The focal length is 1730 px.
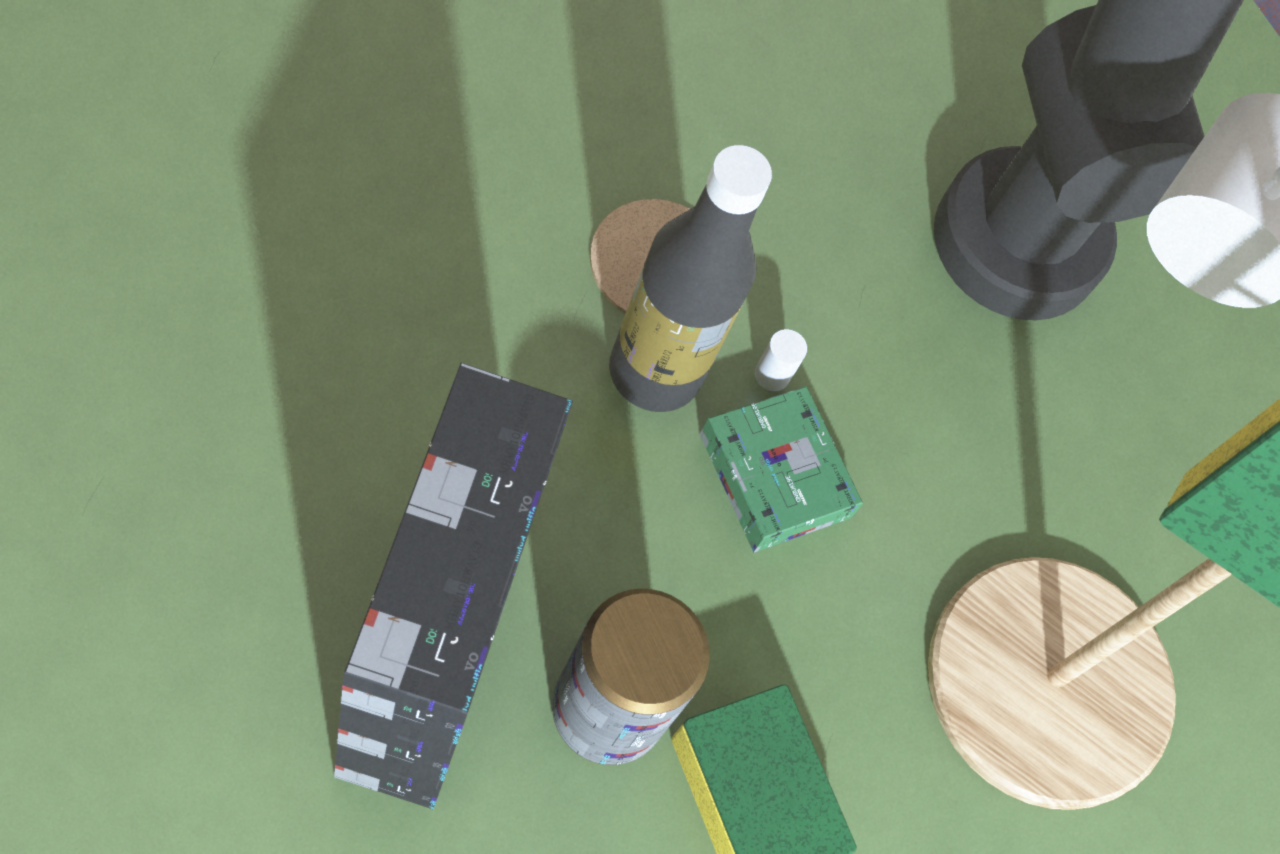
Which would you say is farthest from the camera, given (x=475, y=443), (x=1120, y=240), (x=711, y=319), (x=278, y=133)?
(x=1120, y=240)

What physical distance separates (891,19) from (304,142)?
42.4 cm

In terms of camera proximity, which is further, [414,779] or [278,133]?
[278,133]

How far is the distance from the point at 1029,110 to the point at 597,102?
30.8 centimetres

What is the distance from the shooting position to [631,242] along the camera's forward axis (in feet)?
3.63

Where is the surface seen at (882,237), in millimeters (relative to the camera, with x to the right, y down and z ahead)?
(161, -126, 1147)

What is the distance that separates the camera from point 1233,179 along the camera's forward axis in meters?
0.84

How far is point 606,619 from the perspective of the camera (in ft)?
2.88

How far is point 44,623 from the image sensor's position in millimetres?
947

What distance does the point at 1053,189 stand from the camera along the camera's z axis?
1.02 metres

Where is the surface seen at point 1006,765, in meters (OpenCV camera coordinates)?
(0.212, 0.196, 0.999)

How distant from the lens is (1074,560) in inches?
42.38

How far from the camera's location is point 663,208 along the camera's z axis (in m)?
1.12

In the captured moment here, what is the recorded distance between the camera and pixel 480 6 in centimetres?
116.4

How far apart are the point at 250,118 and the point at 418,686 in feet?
1.59

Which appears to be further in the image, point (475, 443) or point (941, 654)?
point (941, 654)

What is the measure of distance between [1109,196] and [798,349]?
203 millimetres
